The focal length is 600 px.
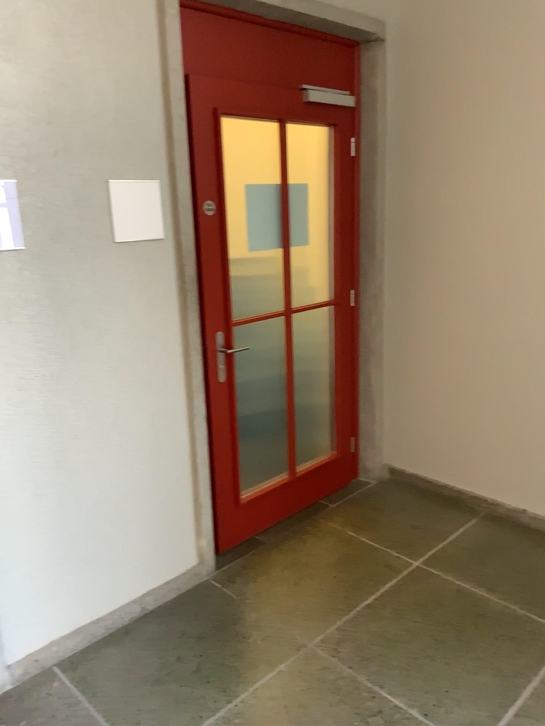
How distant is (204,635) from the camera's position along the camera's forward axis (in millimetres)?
2318

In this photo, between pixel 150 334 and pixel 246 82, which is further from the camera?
pixel 246 82

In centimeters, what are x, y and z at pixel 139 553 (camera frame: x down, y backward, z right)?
(81, -247, -54)

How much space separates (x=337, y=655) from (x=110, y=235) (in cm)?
173

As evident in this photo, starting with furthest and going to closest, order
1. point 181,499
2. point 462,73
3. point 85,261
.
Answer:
point 462,73 → point 181,499 → point 85,261

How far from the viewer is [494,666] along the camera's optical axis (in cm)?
212

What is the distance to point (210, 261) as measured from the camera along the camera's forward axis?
8.46 ft

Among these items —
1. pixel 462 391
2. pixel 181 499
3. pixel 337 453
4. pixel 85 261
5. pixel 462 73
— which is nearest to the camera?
pixel 85 261

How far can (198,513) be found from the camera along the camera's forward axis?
8.66 feet

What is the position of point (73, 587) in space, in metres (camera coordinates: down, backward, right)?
(0.88, -2.28, -0.75)

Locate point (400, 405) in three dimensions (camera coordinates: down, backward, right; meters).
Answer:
(0.29, -3.49, 0.75)

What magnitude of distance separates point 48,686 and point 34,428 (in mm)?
904

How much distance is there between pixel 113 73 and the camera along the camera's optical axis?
2078 millimetres

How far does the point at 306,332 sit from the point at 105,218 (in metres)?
1.38

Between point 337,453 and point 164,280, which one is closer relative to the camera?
point 164,280

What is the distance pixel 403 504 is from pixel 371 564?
0.61m

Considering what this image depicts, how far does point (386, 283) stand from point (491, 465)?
44.0 inches

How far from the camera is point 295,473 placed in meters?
3.22

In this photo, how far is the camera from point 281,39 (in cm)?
272

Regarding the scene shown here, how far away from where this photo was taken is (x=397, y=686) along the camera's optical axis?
2045 millimetres

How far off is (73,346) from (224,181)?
99cm

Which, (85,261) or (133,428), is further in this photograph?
(133,428)

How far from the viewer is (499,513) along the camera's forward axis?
3.09 meters
